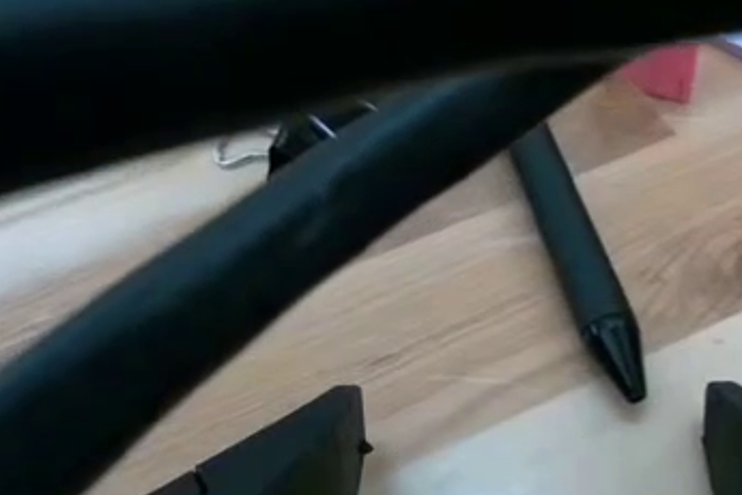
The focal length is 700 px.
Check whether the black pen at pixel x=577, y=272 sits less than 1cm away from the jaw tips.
No.
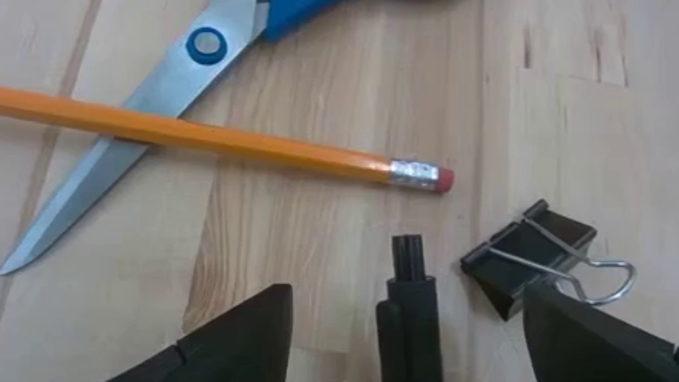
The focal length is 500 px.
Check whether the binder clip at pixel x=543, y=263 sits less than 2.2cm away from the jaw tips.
No.
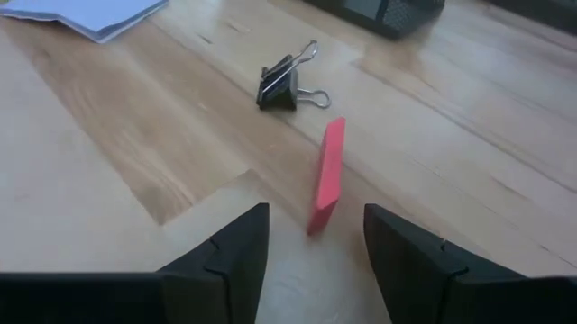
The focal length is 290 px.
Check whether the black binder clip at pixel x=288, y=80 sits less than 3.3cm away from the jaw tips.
No.
